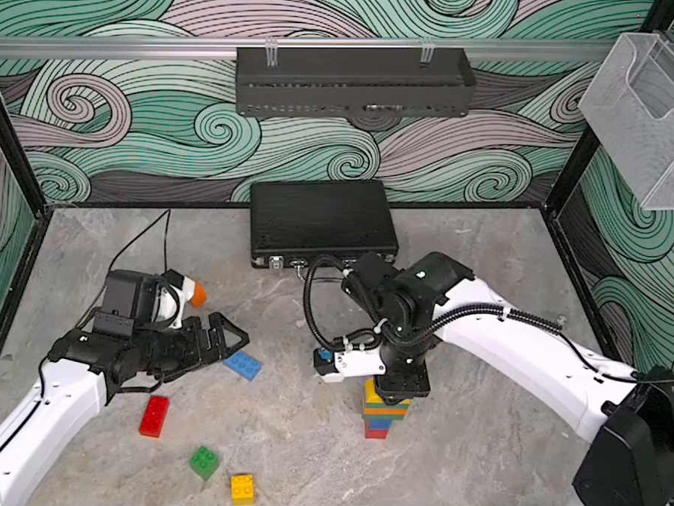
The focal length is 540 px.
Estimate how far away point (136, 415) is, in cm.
92.5
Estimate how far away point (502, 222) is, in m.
1.215
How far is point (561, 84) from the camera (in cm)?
105.2
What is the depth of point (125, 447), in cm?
88.7
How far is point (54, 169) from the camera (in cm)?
121.3
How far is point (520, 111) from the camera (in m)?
1.105
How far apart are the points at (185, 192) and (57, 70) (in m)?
0.364
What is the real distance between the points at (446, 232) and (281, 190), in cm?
37.5
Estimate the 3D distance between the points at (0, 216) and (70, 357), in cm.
67.3
